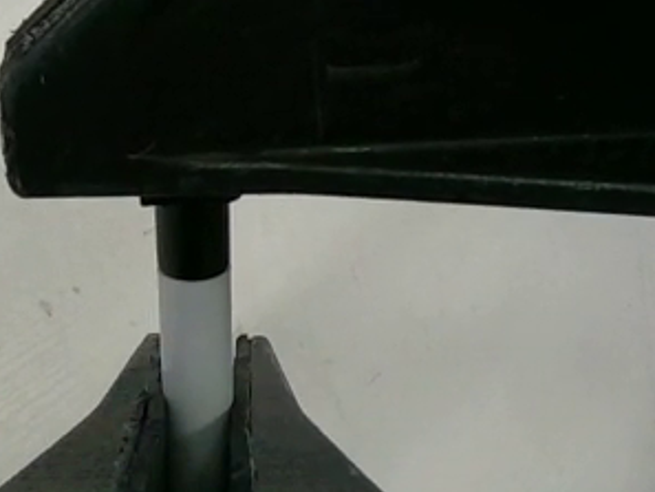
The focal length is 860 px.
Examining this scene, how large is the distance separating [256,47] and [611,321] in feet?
1.568

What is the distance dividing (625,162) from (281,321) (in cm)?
30.7

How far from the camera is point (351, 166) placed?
3.40 inches

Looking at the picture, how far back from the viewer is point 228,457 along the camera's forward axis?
0.113 metres

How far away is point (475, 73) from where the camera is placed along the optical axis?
0.281ft

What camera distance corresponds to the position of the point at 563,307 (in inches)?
19.82

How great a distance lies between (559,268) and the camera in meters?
0.519

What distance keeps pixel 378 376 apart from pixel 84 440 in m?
0.312

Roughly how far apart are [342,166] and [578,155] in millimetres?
24

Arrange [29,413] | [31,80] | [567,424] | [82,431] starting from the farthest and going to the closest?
1. [567,424]
2. [29,413]
3. [82,431]
4. [31,80]

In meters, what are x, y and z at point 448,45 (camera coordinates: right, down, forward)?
(0.012, -0.020, 0.084)

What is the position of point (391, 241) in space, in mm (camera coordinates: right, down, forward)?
(33, -3, 452)

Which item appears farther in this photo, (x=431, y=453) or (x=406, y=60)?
(x=431, y=453)

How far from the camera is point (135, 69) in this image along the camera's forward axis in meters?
0.082

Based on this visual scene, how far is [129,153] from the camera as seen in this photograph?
0.084 m

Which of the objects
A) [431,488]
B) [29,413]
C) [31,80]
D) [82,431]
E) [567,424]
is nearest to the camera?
[31,80]

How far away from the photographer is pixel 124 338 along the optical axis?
342 millimetres

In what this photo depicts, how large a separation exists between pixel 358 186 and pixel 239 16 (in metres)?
0.021

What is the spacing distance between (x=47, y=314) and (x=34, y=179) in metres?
0.259

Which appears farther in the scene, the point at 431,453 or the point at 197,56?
the point at 431,453

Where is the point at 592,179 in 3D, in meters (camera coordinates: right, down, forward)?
(0.026, -0.007, 0.088)

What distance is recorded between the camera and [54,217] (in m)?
0.350
